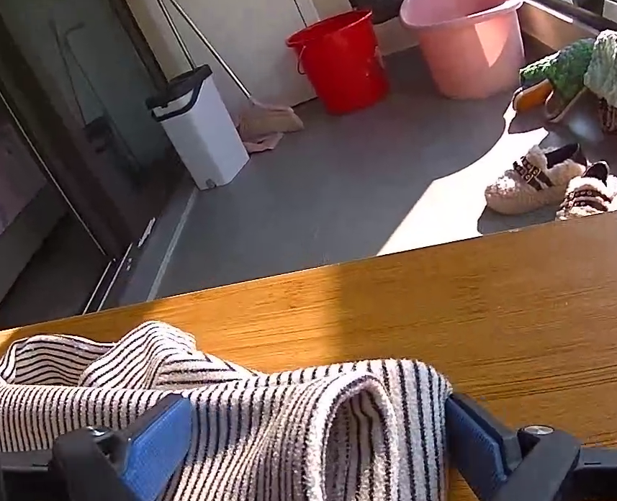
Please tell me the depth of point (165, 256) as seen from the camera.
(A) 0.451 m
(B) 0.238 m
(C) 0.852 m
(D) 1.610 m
(D) 1.610 m
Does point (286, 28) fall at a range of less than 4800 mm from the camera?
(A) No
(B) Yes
(B) Yes
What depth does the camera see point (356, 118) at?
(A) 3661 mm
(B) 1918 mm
(B) 1918 mm
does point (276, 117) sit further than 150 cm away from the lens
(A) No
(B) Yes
(B) Yes
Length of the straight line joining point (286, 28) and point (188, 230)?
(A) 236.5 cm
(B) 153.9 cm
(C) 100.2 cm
(C) 100.2 cm
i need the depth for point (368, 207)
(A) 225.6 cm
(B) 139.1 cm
(B) 139.1 cm
